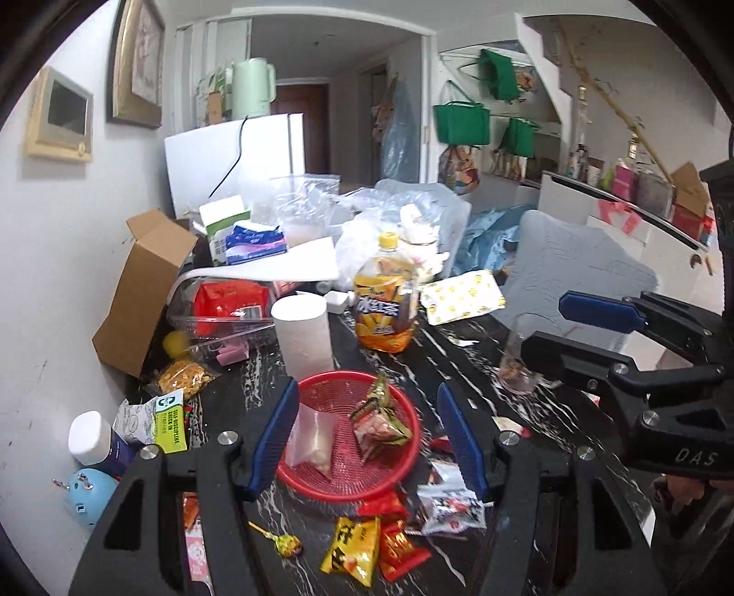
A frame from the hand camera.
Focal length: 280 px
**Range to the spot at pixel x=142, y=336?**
The camera is 0.350 m from the spot at pixel x=142, y=336.

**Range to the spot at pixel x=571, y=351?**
The camera is 0.092 m from the spot at pixel x=571, y=351.

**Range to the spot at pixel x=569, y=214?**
The camera is 1.278 m from the spot at pixel x=569, y=214.

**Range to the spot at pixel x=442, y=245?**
The camera is 0.716 m from the spot at pixel x=442, y=245.

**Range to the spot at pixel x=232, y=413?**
The camera is 0.368 m from the spot at pixel x=232, y=413.

